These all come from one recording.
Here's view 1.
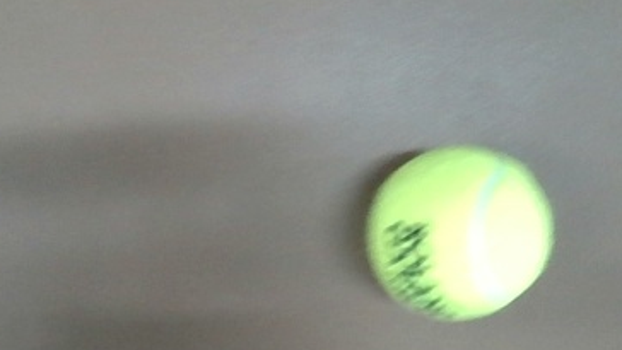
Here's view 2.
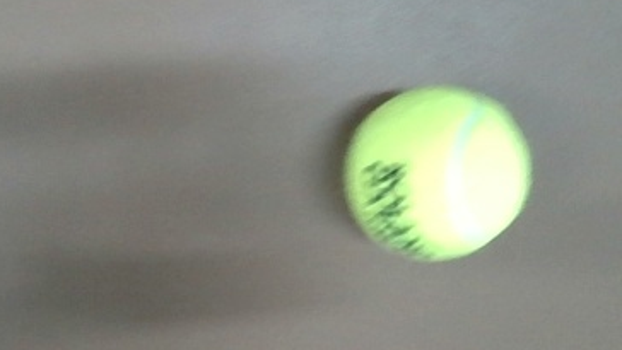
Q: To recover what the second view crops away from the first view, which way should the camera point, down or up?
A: up
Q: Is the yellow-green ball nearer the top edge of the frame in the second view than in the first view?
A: yes
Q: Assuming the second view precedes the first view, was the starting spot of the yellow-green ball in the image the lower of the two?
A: no
